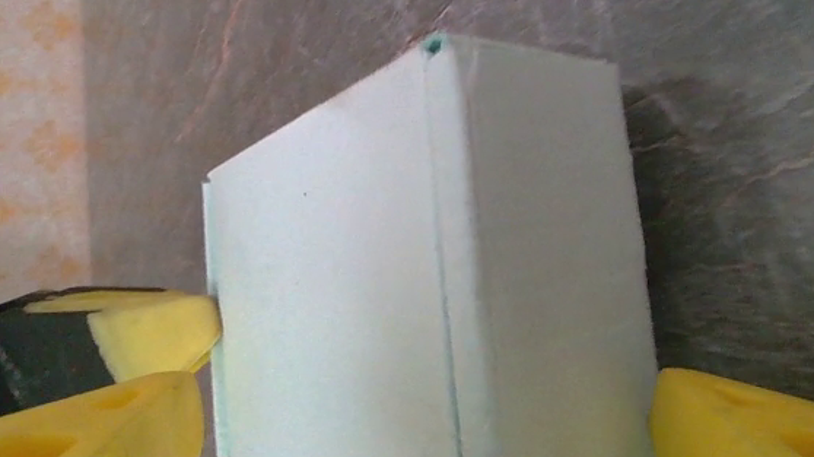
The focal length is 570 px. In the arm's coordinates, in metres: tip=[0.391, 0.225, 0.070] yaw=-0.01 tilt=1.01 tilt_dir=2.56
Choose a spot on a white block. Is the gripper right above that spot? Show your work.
White block: at (425, 251)
Going straight down, the gripper lands at: (425, 396)
Error right in the picture ~ 0.006 m
Error up in the picture ~ 0.024 m
Picture right, in the arm's axes = (cos(yaw), sin(yaw)) = (cos(-0.01), sin(-0.01)) = (1.000, -0.010)
Picture up, in the arm's axes = (-sin(yaw), cos(yaw)) = (0.010, 1.000)
Move = error right * picture right + error up * picture up = 0.006 * (1.000, -0.010) + 0.024 * (0.010, 1.000) = (0.006, 0.024) m
Goal = tip + move = (0.391, 0.225) + (0.006, 0.024) = (0.397, 0.249) m
Length of the move = sqrt(0.006**2 + 0.024**2) = 0.025 m
Lined up (within 0.02 m)? 0.025 >= 0.02, so no
